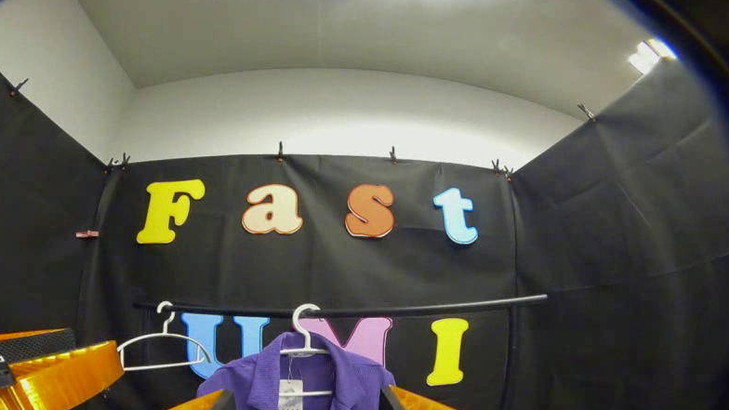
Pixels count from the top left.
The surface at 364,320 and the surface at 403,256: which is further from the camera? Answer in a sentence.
I think the surface at 403,256.
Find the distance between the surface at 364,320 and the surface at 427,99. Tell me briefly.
~178.3cm
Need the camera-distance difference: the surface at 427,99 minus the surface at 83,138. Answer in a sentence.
It's 88.3cm farther away.
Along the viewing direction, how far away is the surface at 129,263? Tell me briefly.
Estimated at 83.1cm.
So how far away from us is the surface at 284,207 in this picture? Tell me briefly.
Somewhere near 112.7cm.
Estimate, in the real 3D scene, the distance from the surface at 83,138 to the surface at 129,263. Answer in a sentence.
It's about 116.6cm.
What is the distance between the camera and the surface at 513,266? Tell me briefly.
About 127.8cm from the camera.
